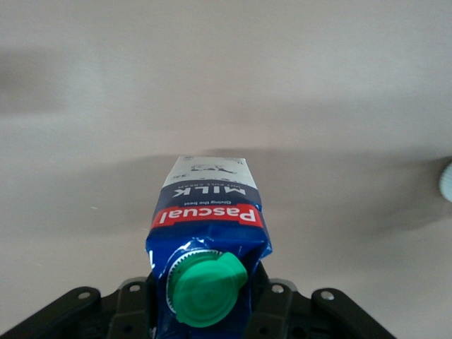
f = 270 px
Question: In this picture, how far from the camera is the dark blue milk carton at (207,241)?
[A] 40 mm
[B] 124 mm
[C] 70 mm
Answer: [B]

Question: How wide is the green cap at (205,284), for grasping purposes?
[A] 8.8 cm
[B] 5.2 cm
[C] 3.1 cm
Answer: [C]

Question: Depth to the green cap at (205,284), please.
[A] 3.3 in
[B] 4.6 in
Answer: [B]

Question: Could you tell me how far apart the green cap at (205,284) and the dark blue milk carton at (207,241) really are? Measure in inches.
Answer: 0.7 in

